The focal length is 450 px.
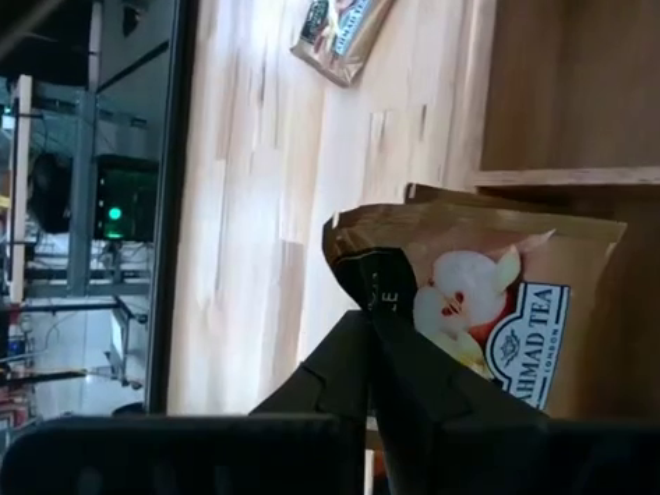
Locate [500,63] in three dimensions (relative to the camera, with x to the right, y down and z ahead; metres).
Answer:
(0.052, -0.056, 0.137)

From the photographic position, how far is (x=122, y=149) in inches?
100.79

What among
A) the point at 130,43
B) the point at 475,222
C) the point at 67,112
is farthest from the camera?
the point at 130,43

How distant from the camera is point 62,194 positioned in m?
2.226

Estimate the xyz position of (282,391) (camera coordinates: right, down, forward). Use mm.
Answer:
(-7, 21, 67)

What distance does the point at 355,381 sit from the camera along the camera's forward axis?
7.0 cm

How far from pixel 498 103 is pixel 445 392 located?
10.3cm

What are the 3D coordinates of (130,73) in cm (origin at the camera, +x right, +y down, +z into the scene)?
(-135.5, -118.5, 306.2)

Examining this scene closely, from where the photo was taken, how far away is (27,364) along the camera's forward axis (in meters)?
2.727

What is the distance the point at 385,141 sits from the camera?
23.2 centimetres

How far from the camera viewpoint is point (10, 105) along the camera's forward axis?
82.09 inches

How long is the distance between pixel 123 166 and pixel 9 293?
75.9 centimetres

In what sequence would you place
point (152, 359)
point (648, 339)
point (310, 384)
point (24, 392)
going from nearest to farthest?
1. point (310, 384)
2. point (648, 339)
3. point (152, 359)
4. point (24, 392)

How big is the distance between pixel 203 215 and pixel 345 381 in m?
0.370

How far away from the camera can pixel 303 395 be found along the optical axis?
0.065 m

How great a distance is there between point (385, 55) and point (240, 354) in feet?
0.785

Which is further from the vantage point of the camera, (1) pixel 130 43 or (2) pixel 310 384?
(1) pixel 130 43

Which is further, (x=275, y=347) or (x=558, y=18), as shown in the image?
(x=275, y=347)

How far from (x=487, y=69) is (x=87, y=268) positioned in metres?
2.340

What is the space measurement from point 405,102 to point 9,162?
246.9 cm

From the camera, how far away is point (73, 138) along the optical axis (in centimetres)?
224.2

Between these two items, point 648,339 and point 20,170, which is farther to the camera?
point 20,170

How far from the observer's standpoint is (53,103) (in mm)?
2218
